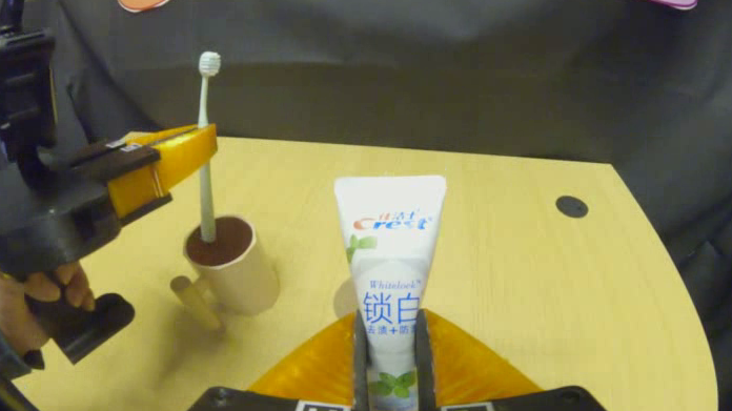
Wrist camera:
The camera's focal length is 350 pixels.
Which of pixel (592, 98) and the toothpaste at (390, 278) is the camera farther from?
pixel (592, 98)

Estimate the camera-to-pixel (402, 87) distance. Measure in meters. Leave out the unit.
0.530

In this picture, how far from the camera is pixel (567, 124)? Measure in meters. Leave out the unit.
0.491

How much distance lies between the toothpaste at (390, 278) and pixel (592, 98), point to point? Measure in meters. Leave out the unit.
0.529

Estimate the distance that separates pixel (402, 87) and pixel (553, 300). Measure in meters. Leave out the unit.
0.436

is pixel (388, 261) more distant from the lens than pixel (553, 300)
no

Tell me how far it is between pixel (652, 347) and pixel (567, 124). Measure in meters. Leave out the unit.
0.433

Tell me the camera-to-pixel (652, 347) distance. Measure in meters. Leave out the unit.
0.254

